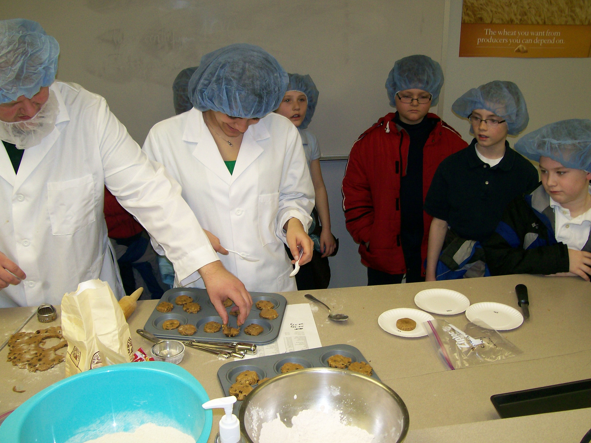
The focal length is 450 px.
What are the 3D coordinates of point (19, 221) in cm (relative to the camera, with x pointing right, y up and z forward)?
(-97, 0, 157)

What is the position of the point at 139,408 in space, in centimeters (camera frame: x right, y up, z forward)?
(-31, -36, 87)

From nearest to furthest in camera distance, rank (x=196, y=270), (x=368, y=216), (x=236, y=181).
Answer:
(x=196, y=270) < (x=236, y=181) < (x=368, y=216)

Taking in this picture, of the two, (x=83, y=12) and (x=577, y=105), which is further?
(x=577, y=105)

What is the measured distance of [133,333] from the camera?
4.69ft

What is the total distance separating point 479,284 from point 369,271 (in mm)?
1219

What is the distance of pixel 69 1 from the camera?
2.76 meters

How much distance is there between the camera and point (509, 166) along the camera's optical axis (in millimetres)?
2189

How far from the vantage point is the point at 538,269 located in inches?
69.0

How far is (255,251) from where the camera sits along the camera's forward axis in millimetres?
1878

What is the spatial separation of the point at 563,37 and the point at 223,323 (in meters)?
3.26

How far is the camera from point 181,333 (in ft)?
4.54

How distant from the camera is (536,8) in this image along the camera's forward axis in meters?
3.09

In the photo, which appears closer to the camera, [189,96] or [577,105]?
[189,96]

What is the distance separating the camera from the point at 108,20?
282 cm

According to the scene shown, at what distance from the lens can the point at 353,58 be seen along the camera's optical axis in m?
3.10

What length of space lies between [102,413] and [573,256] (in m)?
1.71

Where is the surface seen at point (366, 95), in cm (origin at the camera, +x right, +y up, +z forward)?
(51, 91, 320)

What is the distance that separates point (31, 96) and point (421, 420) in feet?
4.77

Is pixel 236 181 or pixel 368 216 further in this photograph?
pixel 368 216

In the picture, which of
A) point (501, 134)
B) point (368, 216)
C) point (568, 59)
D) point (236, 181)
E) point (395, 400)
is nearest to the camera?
point (395, 400)

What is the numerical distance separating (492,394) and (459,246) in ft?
3.54

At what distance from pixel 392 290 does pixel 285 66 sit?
195cm
